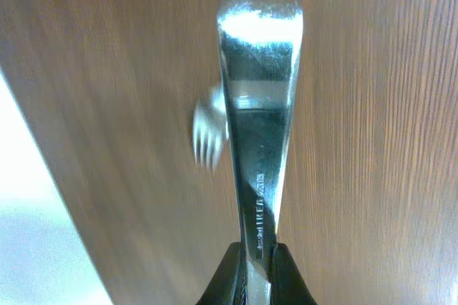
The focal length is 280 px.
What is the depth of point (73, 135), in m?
0.269
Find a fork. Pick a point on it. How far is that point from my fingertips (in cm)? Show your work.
Where the fingertips would meet: at (254, 256), depth ≈ 9.5 cm
Fork: at (210, 132), depth ≈ 21.9 cm
Ahead = object depth - fingertip depth = 21.9 - 9.5 = 12.4 cm
Right of the fingertips ≈ -3.5 cm
Down from the fingertips ≈ -5.1 cm
Straight-line distance = √(ahead² + right² + down²) = √(12.4² + (-3.5)² + (-5.1)²) = 13.9 cm
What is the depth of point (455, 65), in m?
0.164
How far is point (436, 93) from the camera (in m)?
0.172
